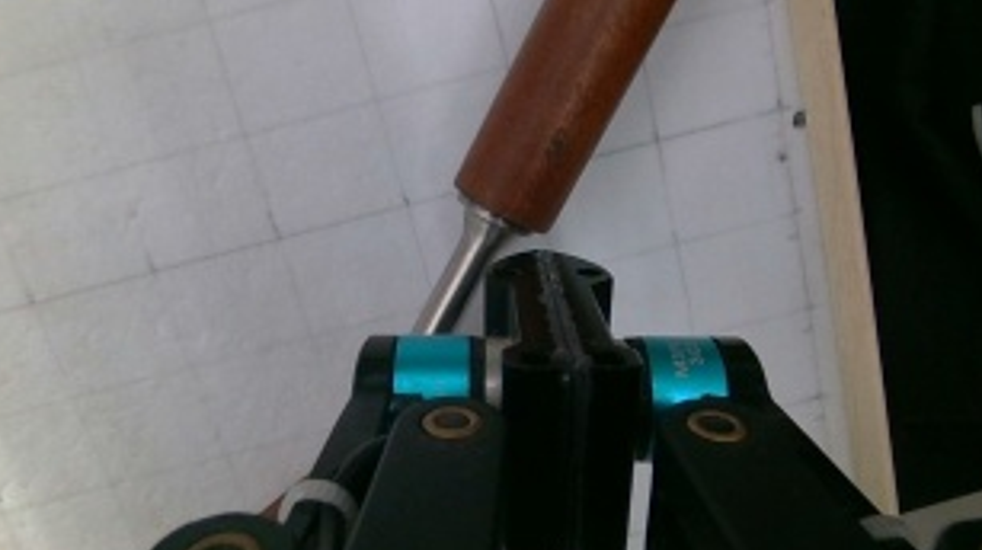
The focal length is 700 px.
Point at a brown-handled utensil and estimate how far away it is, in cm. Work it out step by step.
Pixel: (593, 46)
Edges: (508, 78), (603, 130)
Span in the image = √((603 - 508)² + (130 - 78)²) = 108 px
Real span ≈ 1.6 cm
Distance from the camera = focal length · real span / span in the image = 700 · 1.6 / 108 = 10.4 cm
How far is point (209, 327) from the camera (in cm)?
13.1
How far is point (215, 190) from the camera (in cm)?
12.5
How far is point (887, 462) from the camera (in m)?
0.162
